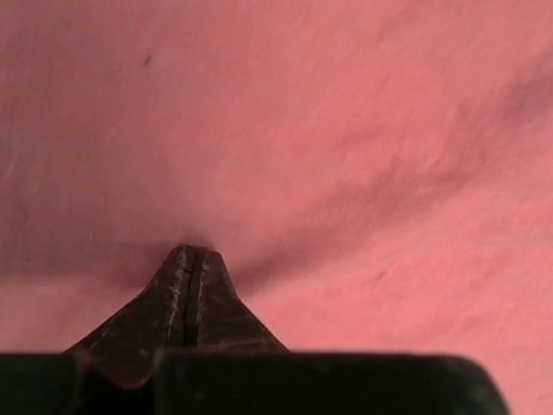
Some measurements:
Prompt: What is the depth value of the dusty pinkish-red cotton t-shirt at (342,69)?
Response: 12.7 cm, roughly.

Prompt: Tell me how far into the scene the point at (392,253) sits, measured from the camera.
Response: I'd estimate 16.0 cm.

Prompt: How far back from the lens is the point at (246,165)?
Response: Approximately 13.7 cm.

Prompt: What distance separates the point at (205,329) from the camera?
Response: I'd estimate 9.0 cm.

